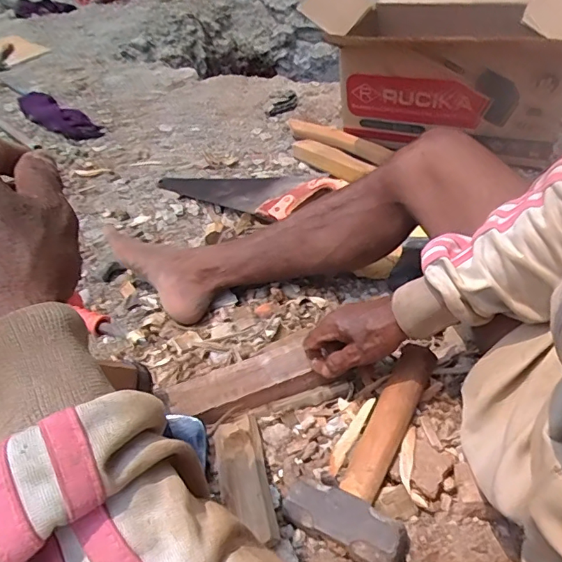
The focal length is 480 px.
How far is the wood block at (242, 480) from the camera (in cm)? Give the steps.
Endpoints: (244, 414), (269, 545)
Real span ≈ 13.7 cm
Span in pixels = sqrt((269 - 244)^2 + (545 - 414)^2) = 133 px
Depth = focal length * real span / span in pixels = 480 * 13.7 / 133 = 49.4 cm
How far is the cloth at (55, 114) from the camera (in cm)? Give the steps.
Endpoints: (19, 97), (98, 137)
Real span ≈ 21.3 cm
Span in pixels = sqrt((98 - 19)^2 + (137 - 97)^2) = 89 px
Depth = focal length * real span / span in pixels = 480 * 21.3 / 89 = 114.9 cm
